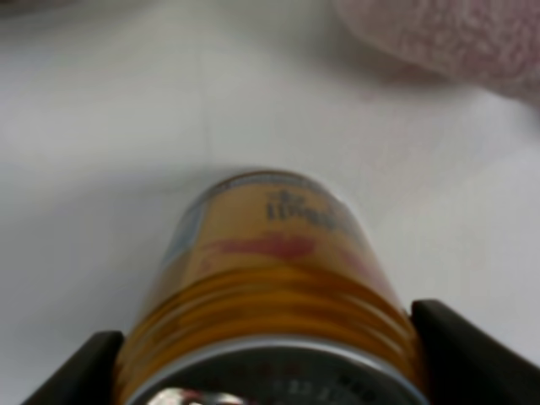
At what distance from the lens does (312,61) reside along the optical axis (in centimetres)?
16.4

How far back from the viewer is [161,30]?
0.532ft

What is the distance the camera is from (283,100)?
0.168m

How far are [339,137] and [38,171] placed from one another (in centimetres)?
10.3

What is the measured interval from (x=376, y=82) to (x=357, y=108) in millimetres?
10

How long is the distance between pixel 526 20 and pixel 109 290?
15.9cm

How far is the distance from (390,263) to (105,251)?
103 mm

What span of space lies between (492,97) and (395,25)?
3.12 inches

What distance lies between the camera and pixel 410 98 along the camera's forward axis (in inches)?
6.58

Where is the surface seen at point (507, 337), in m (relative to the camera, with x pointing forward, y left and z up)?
(0.195, -0.088, -0.050)

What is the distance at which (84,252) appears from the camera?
18.6 cm

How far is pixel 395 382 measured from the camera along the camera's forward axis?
9.0 centimetres

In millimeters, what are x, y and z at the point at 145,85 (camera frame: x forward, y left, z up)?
(168, 42, 39)

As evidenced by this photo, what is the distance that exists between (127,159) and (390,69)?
0.302 ft

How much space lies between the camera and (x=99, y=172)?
0.177 metres

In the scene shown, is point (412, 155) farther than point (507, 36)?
Yes

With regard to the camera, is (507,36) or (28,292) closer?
(507,36)

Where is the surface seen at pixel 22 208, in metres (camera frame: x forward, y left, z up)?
(0.181, 0.088, -0.001)

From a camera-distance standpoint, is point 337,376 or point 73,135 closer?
point 337,376

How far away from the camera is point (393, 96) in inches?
6.57

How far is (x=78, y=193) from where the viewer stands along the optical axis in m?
0.179
